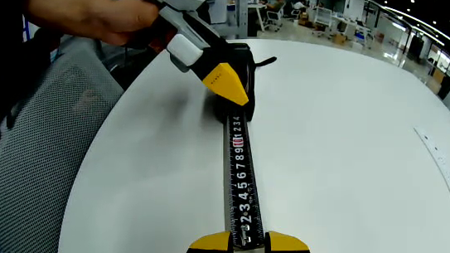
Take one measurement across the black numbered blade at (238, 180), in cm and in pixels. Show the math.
Physical size ≈ 2.4 cm
Edge pixels: (225, 183), (254, 178)
Apparent size = √((254 - 225)² + (183 - 178)²) = 29 px
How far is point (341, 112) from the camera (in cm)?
24.5
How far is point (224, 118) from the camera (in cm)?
21.4
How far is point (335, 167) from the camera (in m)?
0.18
